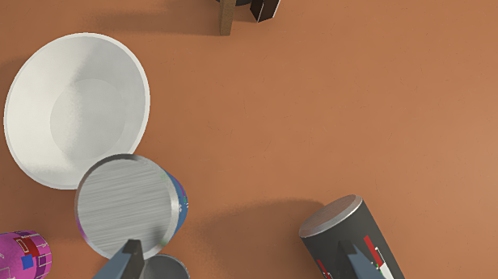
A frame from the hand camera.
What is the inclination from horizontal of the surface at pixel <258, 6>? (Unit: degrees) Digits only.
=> 90
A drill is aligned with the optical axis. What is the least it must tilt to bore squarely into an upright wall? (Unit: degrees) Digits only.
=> 77
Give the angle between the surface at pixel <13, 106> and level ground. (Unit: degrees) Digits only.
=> 58
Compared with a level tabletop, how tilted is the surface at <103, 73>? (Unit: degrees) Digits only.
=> 58
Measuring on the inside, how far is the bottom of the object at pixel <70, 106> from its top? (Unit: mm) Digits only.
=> 43
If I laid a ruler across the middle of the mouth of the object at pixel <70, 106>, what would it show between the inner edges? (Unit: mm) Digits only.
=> 136
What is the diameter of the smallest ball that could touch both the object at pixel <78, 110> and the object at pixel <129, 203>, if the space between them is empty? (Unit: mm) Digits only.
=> 4
